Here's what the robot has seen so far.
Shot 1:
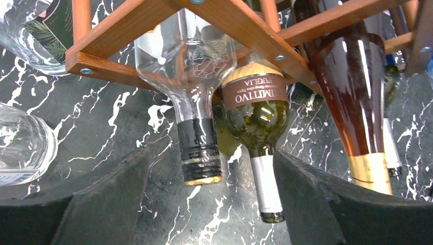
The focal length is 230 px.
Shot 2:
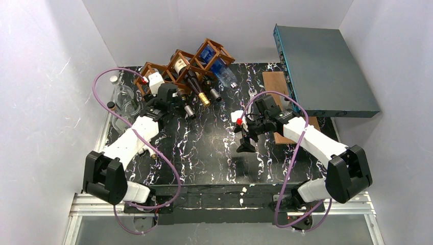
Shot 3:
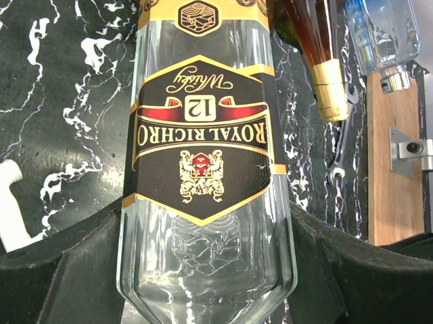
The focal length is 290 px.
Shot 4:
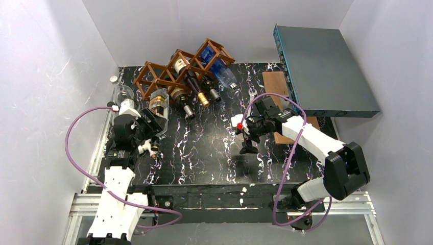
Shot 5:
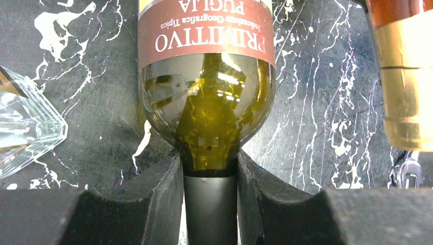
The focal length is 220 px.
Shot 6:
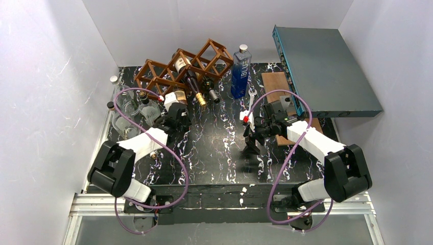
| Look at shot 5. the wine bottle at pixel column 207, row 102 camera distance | 0.095m |
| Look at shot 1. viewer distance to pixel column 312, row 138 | 0.355m |
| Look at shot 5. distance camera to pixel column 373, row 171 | 0.282m |
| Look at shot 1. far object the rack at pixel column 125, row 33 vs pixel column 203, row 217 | Pixel column 203, row 217 |
